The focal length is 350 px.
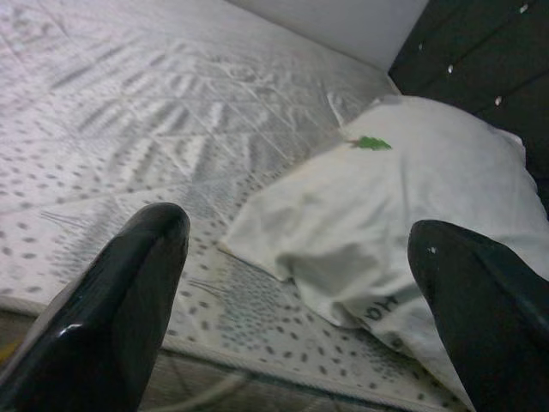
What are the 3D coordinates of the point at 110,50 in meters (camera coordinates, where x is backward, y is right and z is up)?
(-0.606, -0.296, 0.273)

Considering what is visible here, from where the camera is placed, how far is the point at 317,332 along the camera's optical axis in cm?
33.7

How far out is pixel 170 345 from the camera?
0.27 metres

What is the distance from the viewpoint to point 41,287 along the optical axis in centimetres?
26.5

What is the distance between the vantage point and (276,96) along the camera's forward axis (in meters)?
0.76

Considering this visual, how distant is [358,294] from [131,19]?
0.76 meters

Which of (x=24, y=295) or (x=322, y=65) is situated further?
(x=322, y=65)

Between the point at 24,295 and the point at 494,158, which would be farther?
the point at 494,158

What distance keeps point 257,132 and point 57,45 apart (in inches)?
13.42

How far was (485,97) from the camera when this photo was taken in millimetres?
823

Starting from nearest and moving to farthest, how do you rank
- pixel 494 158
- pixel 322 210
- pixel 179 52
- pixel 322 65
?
pixel 322 210
pixel 494 158
pixel 179 52
pixel 322 65

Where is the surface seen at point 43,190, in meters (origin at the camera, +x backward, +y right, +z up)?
(-0.330, -0.225, 0.016)

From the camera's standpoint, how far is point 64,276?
277 millimetres

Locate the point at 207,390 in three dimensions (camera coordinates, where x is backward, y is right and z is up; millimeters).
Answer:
(-279, -58, -146)

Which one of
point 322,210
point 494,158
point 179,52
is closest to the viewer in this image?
point 322,210

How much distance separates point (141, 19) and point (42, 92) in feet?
1.42

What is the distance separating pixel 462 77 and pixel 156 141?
834 mm

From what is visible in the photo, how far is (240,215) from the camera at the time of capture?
398 millimetres

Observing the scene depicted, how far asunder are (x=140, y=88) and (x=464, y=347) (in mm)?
579

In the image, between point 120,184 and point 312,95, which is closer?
point 120,184

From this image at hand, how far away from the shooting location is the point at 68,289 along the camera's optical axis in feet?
0.20

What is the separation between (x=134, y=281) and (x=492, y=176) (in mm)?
427

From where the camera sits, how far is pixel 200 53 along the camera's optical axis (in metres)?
0.76
